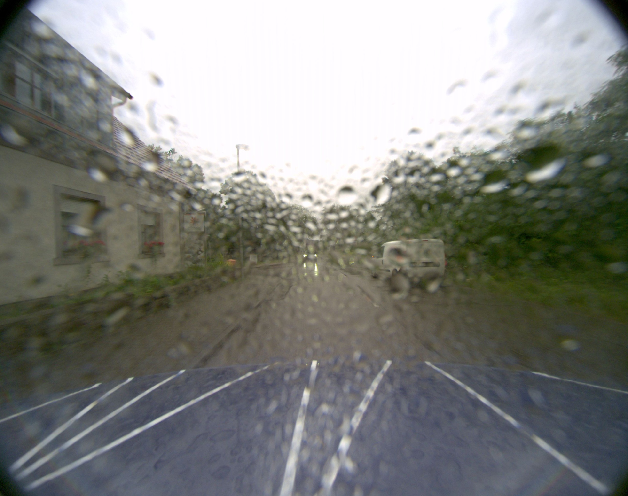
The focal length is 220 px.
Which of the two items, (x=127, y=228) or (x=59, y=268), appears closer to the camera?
(x=59, y=268)

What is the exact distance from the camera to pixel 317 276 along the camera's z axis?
1248cm

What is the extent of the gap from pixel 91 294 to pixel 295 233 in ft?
110

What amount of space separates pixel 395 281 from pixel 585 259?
5.29 metres

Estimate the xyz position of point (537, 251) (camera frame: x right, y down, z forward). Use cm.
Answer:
(721, 4, 715)

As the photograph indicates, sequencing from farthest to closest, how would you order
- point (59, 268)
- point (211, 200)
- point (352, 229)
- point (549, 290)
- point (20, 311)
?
point (352, 229) > point (211, 200) > point (549, 290) > point (59, 268) > point (20, 311)

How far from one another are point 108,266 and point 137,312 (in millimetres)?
3000

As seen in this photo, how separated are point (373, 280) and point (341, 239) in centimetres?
4735

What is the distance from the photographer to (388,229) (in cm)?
2087

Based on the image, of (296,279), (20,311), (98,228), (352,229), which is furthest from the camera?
(352,229)

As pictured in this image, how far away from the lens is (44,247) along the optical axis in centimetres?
490

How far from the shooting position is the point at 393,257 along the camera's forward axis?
863 centimetres

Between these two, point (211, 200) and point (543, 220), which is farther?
point (211, 200)

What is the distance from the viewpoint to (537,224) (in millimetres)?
6778

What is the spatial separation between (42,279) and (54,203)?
1749 millimetres

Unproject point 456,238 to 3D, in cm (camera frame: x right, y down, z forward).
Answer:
(644, -53, 1008)

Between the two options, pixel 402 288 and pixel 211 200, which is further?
pixel 211 200

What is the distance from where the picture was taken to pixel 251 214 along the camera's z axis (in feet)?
113

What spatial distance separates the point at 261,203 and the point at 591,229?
113 feet

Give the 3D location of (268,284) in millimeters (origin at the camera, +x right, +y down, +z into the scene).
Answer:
(-2114, 1573, 10063)

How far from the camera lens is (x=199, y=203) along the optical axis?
2889 cm

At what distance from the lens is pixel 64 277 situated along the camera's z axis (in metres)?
5.27

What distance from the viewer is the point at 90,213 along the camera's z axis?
6.03 meters
